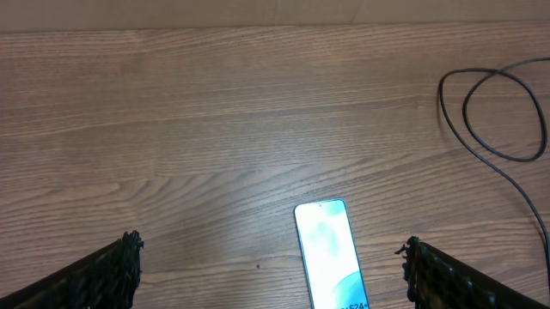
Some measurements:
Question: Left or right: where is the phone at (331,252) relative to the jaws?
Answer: Right

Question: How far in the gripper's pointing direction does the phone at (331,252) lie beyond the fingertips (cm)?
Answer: Roughly 21.4 centimetres

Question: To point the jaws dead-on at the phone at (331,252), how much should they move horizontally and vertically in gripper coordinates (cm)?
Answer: Right: 7.6 centimetres, down: 21.7 centimetres

